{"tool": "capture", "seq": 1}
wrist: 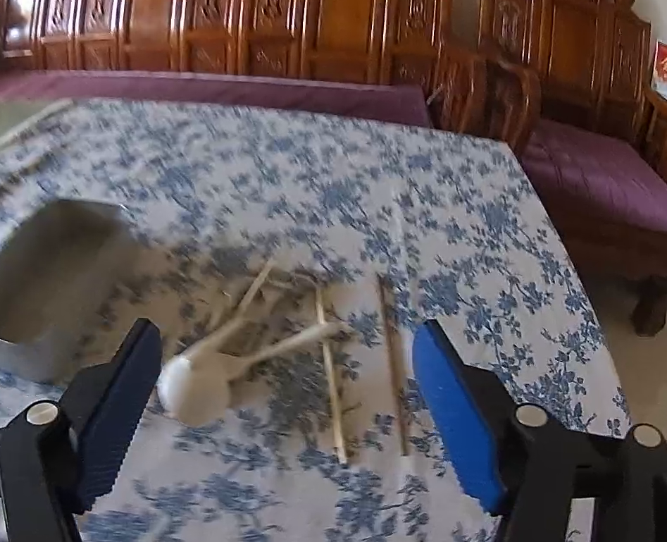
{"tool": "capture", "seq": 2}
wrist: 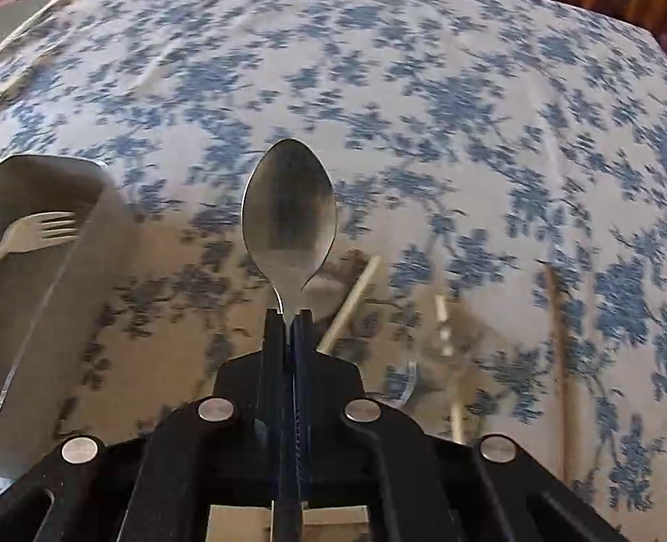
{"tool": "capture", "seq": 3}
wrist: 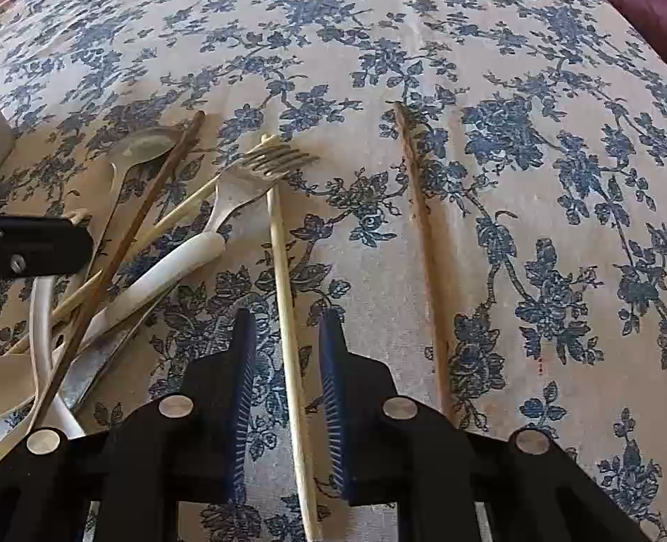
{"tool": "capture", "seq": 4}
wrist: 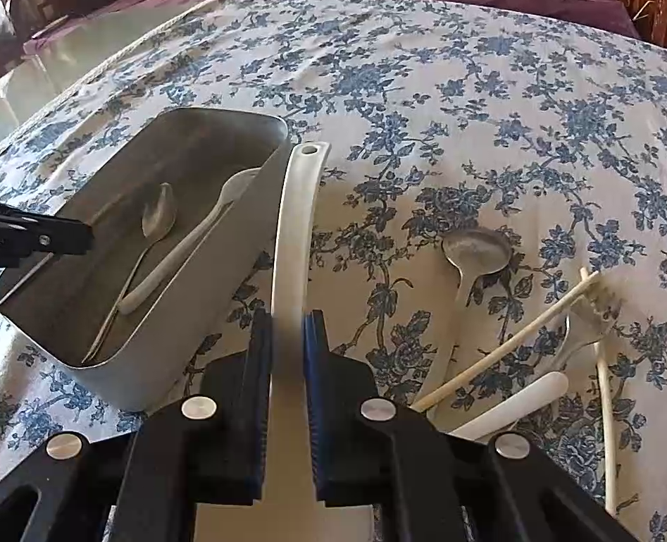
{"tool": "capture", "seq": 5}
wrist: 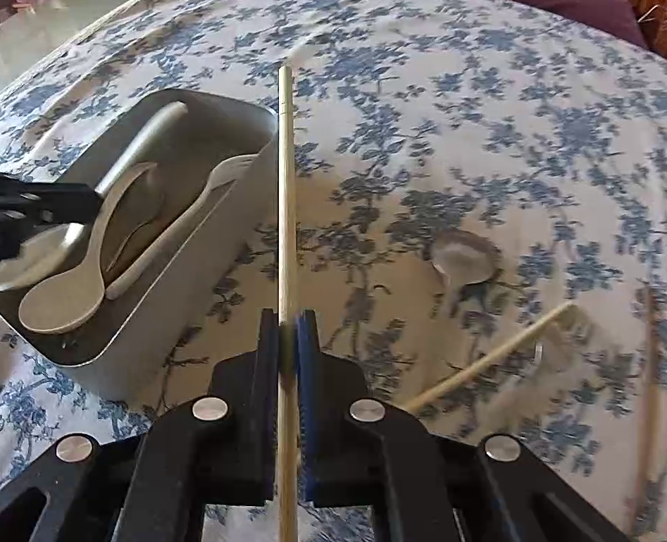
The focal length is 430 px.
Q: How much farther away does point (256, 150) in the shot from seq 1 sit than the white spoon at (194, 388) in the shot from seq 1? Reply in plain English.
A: I'd say 379 mm.
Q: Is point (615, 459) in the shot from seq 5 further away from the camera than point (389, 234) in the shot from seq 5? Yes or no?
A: No.
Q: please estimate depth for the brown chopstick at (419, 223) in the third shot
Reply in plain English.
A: 192 mm from the camera.
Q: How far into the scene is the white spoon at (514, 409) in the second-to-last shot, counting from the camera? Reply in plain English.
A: It's 192 mm away.
